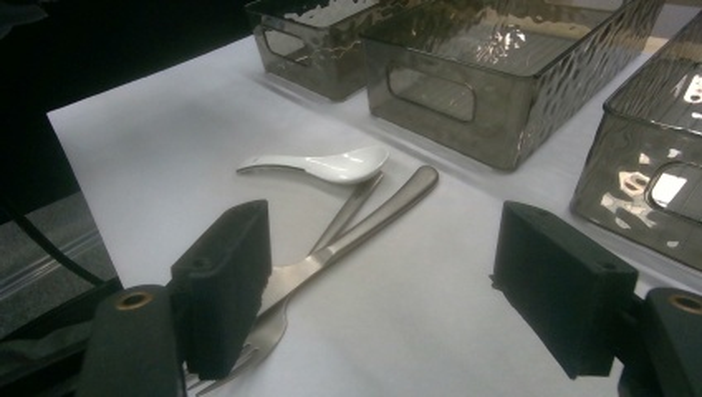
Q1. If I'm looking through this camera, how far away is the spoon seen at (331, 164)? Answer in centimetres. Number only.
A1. 29

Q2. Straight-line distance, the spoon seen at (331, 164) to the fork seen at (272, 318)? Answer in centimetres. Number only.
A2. 13

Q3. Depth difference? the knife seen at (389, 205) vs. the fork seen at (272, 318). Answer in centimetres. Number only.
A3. 5

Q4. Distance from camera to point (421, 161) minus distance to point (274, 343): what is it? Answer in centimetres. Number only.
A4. 10

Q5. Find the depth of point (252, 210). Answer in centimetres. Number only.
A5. 9

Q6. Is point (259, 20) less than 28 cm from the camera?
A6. No

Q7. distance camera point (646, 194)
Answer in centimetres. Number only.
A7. 19

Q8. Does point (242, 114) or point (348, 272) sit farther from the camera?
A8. point (242, 114)

